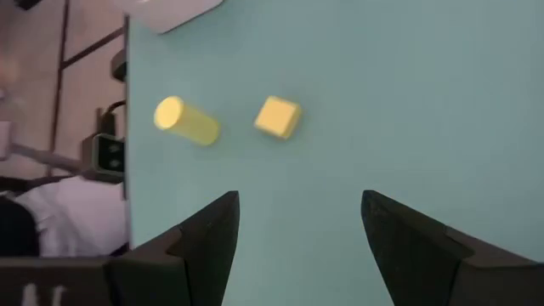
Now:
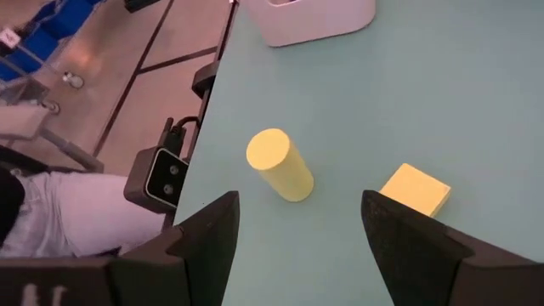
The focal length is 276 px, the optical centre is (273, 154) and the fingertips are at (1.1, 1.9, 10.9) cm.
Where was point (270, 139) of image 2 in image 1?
[170, 104]
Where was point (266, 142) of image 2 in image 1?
[168, 106]
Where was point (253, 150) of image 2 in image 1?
[159, 114]
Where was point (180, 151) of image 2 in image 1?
[115, 133]
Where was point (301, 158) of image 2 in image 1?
[199, 111]
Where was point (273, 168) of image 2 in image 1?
[176, 123]
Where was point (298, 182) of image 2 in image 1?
[207, 129]
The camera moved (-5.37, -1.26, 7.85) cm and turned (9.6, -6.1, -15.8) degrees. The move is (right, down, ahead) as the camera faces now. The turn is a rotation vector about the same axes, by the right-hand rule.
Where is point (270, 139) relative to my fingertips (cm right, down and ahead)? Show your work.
Same point in image 1: (170, 104)
Lens distortion: small
Corrected for the turn = (170, 104) rotated by (-9.6, 6.1, 15.8) degrees = (214, 130)
Shift in x = 214 − 270 = -56 px
Pixels from centre = 214 − 273 = -59 px
Depth = (focal length × move right − pixels from centre × move ahead) / shift = (276 × (-5.37) − (-59) × 7.85) / (-56) = (-1482.12 − (-463.15)) / (-56) = -1018.97 / (-56) = 18.2 cm
Right of the camera = (x − centre x) × depth / focal length = (270 − 273) × 18.2 / 276 = -0.2 cm
Down from the camera = (y − centre y) × depth / focal length = (139 − 154) × 18.2 / 276 = -1.0 cm
Offset = (right, down, depth) − fingertips = (-0.2, -1.0, 18.2) − (1.1, 1.9, 10.9) = (-1.3, -2.9, 7.3) cm
Between the fingers? no
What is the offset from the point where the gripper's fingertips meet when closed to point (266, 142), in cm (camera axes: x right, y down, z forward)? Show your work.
Same point in image 1: (168, 106)
Lens distortion: small
Corrected for the turn = (168, 106) rotated by (-9.6, 6.1, 15.8) degrees = (212, 132)
Shift in x = 212 − 266 = -54 px
Pixels from centre = 212 − 273 = -61 px
Depth = (focal length × move right − pixels from centre × move ahead) / shift = (276 × (-5.37) − (-61) × 7.85) / (-54) = (-1482.12 − (-478.85)) / (-54) = -1003.27 / (-54) = 18.6 cm
Right of the camera = (x − centre x) × depth / focal length = (266 − 273) × 18.6 / 276 = -0.5 cm
Down from the camera = (y − centre y) × depth / focal length = (142 − 154) × 18.6 / 276 = -0.8 cm
Offset = (right, down, depth) − fingertips = (-0.5, -0.8, 18.6) − (1.1, 1.9, 10.9) = (-1.6, -2.7, 7.7) cm
Between the fingers? no
